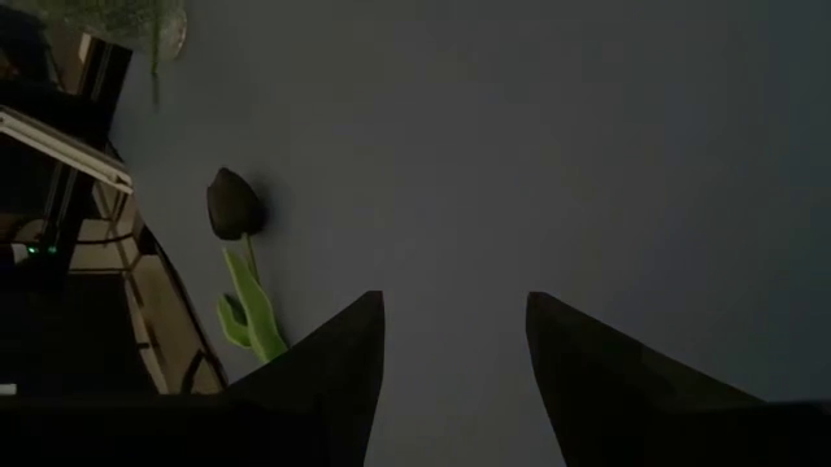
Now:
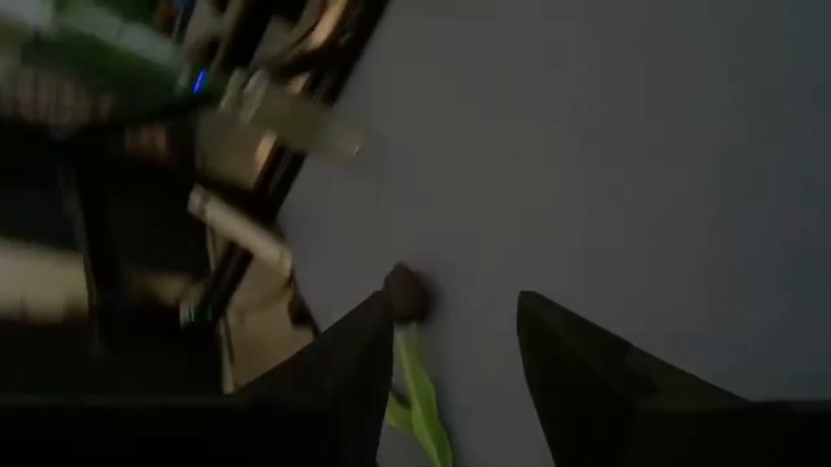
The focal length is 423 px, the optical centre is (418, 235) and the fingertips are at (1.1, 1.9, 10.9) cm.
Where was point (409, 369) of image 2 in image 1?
[239, 281]
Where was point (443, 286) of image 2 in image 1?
[276, 194]
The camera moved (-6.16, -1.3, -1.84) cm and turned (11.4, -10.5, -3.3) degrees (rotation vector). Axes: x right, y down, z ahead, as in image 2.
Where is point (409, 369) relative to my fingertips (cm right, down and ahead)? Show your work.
Same point in image 1: (239, 281)
Lens distortion: small
Without the rotation = (239, 281) rotated by (-11.4, 10.5, 3.3) degrees = (315, 356)
Disparity in x = 315 - 409 = -94 px
Pixels from centre = 315 - 418 = -103 px
Depth = (focal length * move right - pixels from centre * move ahead) / disparity = (423 * (-6.16) - (-103) * (-1.84)) / (-94) = (-2605.68 - 189.52) / (-94) = -2795.2 / (-94) = 29.7 cm
Right of the camera = (x - centre x) * depth / focal length = (409 - 418) * 29.7 / 423 = -0.6 cm
Down from the camera = (y - centre y) * depth / focal length = (369 - 235) * 29.7 / 423 = 9.4 cm
Offset = (right, down, depth) - fingertips = (-0.6, 9.4, 29.7) - (1.1, 1.9, 10.9) = (-1.7, 7.5, 18.8) cm
Would the fingertips close on that exact spot? no
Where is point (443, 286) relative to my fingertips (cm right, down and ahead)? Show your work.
Same point in image 1: (276, 194)
Lens distortion: small
Without the rotation = (276, 194) rotated by (-11.4, 10.5, 3.3) degrees = (358, 273)
Disparity in x = 358 - 443 = -85 px
Pixels from centre = 358 - 418 = -60 px
Depth = (focal length * move right - pixels from centre * move ahead) / disparity = (423 * (-6.16) - (-60) * (-1.84)) / (-85) = (-2605.68 - 110.4) / (-85) = -2716.08 / (-85) = 32.0 cm
Right of the camera = (x - centre x) * depth / focal length = (443 - 418) * 32.0 / 423 = 1.9 cm
Down from the camera = (y - centre y) * depth / focal length = (286 - 235) * 32.0 / 423 = 3.9 cm
Offset = (right, down, depth) - fingertips = (1.9, 3.9, 32.0) - (1.1, 1.9, 10.9) = (0.8, 2.0, 21.1) cm
Would the fingertips close on that exact spot? no
